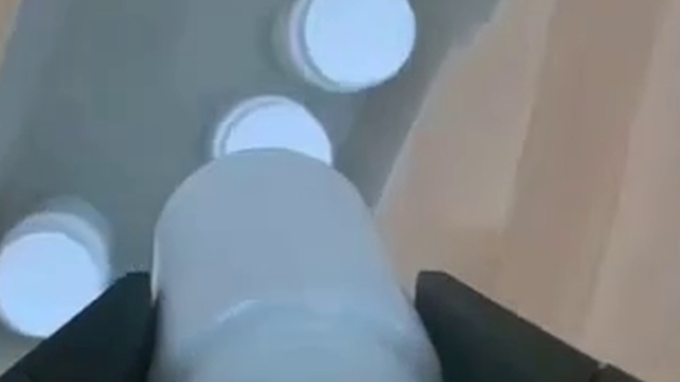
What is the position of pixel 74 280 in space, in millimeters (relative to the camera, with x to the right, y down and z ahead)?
(-82, 28, 213)

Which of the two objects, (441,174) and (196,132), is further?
(441,174)

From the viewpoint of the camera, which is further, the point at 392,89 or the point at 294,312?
the point at 392,89

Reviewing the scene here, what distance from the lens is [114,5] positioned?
281 mm

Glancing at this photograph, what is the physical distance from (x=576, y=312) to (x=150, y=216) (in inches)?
7.81

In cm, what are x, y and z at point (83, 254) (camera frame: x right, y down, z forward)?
(-8.0, 2.0, 21.3)

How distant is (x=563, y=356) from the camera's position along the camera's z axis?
8.4 cm

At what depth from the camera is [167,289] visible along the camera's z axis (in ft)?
0.305

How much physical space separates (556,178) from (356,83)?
14.2 centimetres

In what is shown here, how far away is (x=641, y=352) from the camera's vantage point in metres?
0.365

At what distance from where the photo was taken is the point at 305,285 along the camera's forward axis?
0.277 ft

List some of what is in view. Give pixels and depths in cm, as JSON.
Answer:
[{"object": "basket", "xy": [152, 67], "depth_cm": 28.9}]

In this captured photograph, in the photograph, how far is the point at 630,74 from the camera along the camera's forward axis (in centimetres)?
34.3

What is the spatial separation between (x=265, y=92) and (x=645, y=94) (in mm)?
167

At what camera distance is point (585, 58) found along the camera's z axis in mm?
336

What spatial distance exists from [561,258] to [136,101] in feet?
0.660

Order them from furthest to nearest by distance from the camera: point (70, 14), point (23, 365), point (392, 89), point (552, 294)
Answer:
point (552, 294) > point (392, 89) > point (70, 14) > point (23, 365)

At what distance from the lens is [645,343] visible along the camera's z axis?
14.35 inches
